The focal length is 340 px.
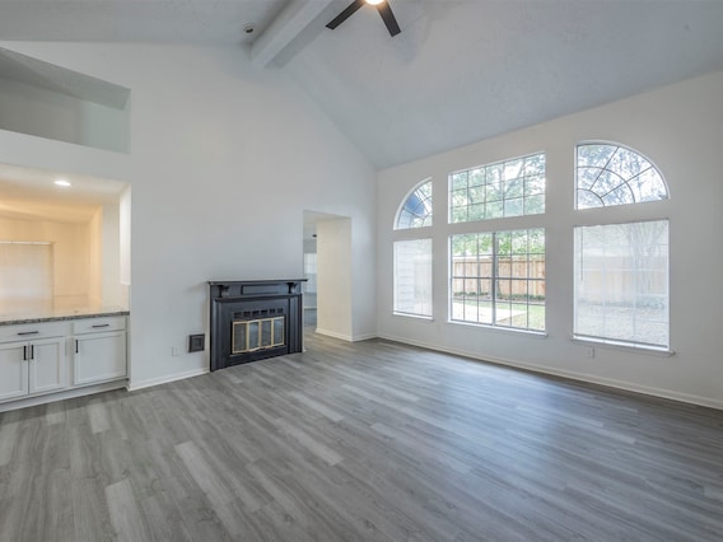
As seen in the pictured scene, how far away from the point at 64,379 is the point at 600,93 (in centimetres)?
639

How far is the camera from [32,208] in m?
4.57

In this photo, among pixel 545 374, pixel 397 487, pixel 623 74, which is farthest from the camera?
pixel 545 374

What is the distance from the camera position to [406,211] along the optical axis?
19.8ft

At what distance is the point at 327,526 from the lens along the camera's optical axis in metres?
1.75

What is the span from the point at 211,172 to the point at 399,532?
426cm

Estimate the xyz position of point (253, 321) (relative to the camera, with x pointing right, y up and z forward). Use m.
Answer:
(-1.51, -0.70, 4.67)

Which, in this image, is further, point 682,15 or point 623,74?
point 623,74

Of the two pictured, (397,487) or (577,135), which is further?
(577,135)

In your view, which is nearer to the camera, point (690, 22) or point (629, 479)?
point (629, 479)

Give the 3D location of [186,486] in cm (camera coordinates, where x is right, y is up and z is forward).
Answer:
(-108, -132, 204)

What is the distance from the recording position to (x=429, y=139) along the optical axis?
521 cm

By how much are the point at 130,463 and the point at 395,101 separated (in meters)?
5.05

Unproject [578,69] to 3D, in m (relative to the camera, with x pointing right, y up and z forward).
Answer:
(2.28, 2.13, 3.59)

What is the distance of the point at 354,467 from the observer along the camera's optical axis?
88.6 inches

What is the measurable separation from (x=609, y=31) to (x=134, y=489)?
527 cm

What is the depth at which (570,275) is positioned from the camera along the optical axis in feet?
13.4

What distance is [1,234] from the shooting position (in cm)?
516

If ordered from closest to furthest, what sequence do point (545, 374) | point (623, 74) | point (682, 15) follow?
point (682, 15)
point (623, 74)
point (545, 374)

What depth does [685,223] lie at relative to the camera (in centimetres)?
339

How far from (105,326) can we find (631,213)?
228 inches

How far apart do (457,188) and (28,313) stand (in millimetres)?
5556

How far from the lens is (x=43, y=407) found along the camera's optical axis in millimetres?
3167
